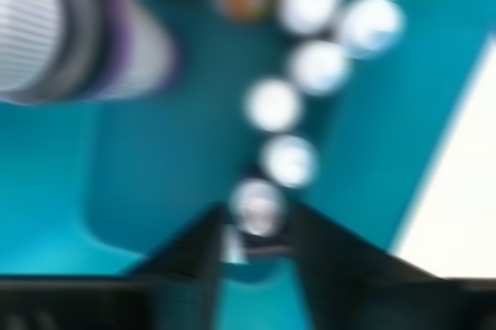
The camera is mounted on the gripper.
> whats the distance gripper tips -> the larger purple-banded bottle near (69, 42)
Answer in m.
approx 0.078 m
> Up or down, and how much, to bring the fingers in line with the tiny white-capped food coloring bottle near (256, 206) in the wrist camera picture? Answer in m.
Estimate: 0.003 m up.
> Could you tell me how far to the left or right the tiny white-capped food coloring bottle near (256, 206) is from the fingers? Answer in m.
0.001 m to the left, more or less.
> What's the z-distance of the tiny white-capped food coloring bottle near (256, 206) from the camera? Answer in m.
Maybe 0.110 m.
